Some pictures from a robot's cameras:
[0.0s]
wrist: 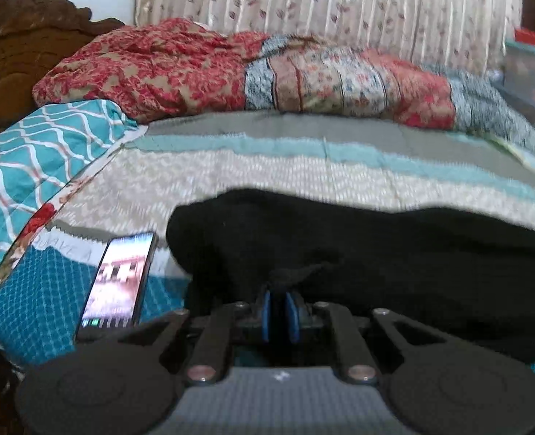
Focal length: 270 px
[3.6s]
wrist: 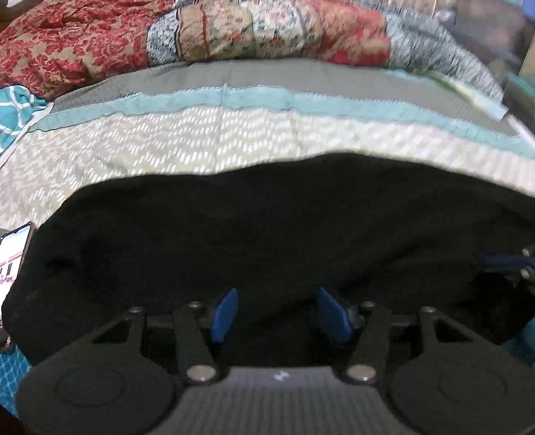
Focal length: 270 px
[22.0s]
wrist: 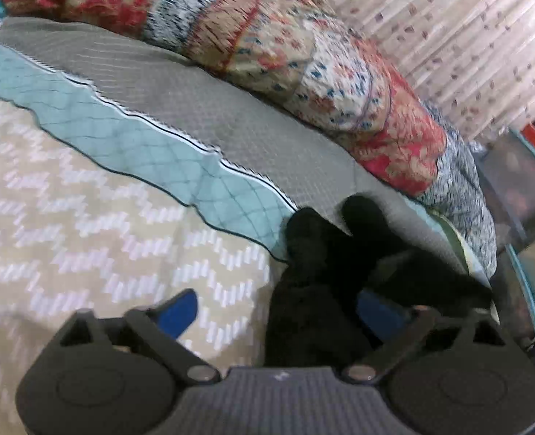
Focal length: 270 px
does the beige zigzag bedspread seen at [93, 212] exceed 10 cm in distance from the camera Yes.
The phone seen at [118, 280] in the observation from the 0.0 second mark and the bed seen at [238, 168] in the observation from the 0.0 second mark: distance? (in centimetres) approx 27.5 cm
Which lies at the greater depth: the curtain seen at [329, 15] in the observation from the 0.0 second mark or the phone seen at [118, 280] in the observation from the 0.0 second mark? The curtain is further away.
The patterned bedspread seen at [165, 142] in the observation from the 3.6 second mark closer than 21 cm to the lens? No.
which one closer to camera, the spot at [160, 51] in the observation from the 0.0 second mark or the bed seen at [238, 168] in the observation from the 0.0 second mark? The bed seen at [238, 168] in the observation from the 0.0 second mark is closer to the camera.
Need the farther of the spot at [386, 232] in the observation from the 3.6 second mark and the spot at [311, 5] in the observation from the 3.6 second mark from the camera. I think the spot at [311, 5] in the observation from the 3.6 second mark.
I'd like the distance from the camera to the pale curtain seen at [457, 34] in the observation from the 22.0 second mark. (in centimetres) I'd estimate 71.5 cm.
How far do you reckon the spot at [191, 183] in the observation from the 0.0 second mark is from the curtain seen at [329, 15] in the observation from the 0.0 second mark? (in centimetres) It comes to 115.4 cm.
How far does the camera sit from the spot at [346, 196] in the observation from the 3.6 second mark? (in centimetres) It's 22.4 cm away.
